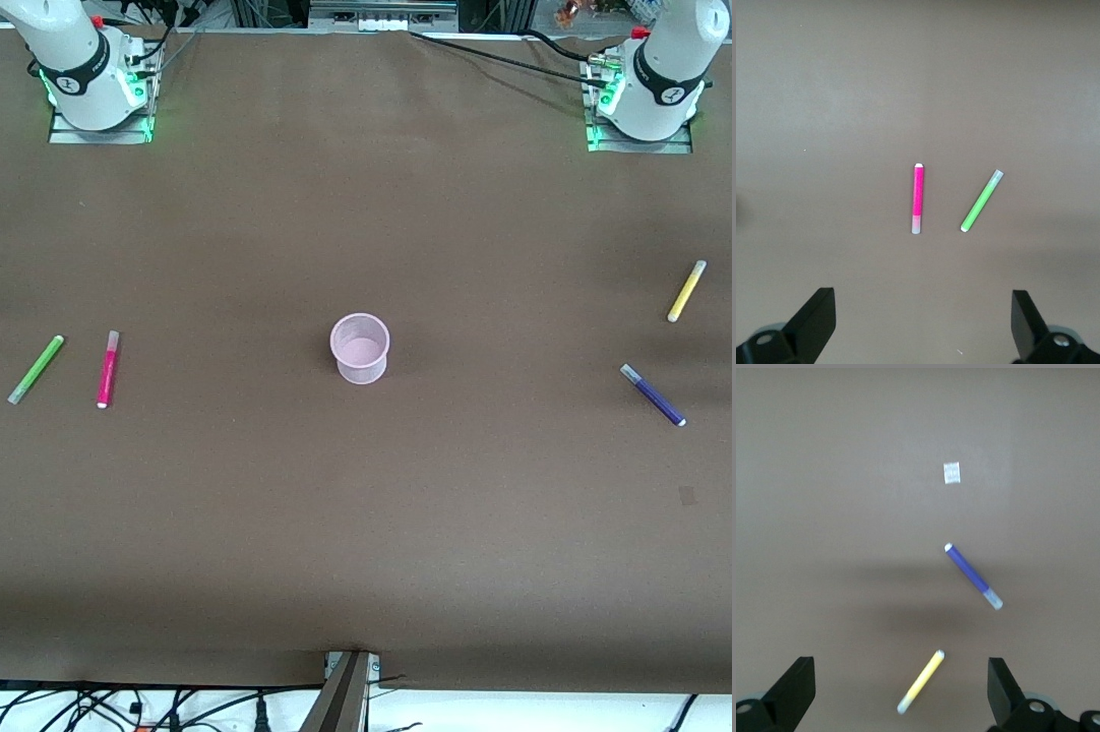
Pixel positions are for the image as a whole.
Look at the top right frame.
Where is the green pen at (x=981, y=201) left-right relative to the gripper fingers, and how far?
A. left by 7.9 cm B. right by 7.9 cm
B

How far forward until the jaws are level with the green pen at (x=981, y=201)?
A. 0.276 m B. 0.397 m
B

